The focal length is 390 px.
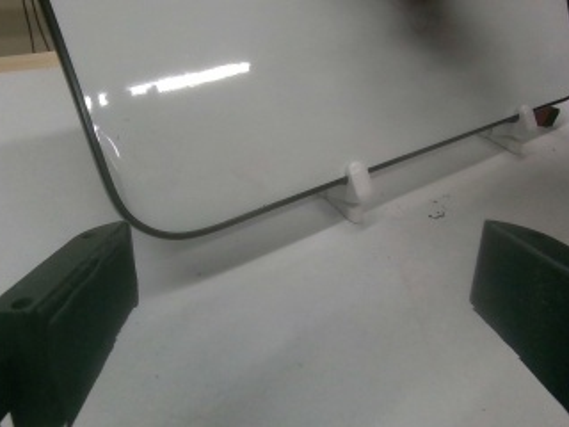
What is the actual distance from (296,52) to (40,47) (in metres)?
1.241

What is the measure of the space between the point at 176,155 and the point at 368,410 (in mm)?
132

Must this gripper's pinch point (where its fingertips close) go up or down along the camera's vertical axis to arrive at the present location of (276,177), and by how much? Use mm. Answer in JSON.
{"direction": "up", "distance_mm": 26}

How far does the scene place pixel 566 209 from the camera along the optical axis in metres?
0.264

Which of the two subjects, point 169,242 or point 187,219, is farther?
point 169,242

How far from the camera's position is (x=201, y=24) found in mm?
175

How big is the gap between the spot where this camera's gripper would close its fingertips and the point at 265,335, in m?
0.074

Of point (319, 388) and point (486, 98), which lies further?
point (486, 98)

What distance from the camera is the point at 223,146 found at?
180 mm

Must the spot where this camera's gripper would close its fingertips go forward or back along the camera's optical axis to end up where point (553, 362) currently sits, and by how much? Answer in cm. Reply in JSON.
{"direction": "back", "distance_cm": 3.9}

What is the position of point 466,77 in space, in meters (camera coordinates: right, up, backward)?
(0.123, 0.092, -0.266)

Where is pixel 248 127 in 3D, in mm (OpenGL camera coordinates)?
(-18, 42, -186)

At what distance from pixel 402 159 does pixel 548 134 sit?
0.618 ft

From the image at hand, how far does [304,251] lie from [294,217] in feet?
0.083

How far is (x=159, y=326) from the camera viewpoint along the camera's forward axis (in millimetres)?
167

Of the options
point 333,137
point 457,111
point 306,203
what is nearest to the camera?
point 333,137

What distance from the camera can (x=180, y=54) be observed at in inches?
6.71

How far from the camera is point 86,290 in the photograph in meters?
0.069

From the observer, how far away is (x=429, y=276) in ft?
0.678

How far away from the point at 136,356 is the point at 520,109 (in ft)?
1.004

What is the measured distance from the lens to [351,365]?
0.542 feet

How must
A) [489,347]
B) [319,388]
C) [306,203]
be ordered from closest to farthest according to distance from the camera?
[319,388] → [489,347] → [306,203]

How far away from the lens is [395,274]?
204 mm

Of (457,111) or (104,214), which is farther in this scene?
(457,111)

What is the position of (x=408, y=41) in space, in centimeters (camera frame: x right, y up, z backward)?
(7.5, 10.5, -24.0)

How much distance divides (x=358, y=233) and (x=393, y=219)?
28 mm

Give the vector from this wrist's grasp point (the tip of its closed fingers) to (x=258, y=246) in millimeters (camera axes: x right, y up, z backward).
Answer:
(-18, -10, -94)
